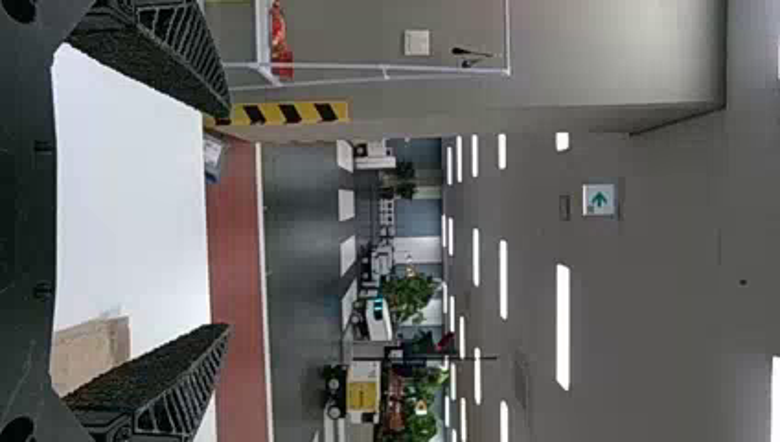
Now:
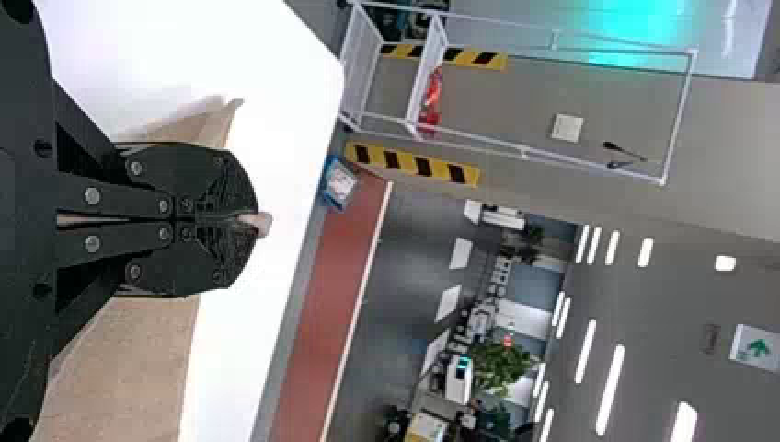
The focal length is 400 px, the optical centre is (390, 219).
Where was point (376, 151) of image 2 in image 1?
[235, 110]
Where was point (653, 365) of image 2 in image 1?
[531, 245]
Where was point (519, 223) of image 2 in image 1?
[391, 162]
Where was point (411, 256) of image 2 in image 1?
[300, 217]
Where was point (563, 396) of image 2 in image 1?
[469, 301]
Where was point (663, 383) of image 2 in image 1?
[541, 257]
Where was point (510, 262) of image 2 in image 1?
[392, 202]
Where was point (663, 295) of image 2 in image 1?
[524, 186]
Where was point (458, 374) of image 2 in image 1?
[377, 316]
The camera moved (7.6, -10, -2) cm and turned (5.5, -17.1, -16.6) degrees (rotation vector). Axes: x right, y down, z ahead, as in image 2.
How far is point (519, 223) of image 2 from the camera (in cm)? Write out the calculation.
Same point in image 1: (391, 162)
Lens distortion: small
Without the rotation = (391, 162) rotated by (-5.5, 17.1, 16.6) degrees = (524, 219)
Disparity in x = 524 - 519 = 5 px, too small to triangulate
Depth by eye ~ 901.1 cm
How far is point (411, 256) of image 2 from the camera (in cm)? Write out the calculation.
Same point in image 1: (300, 217)
Lens distortion: small
Without the rotation = (300, 217) rotated by (-5.5, 17.1, 16.6) degrees = (418, 247)
Disparity in y = 247 - 256 = -9 px, too small to triangulate
Depth by eye ~ 436.7 cm
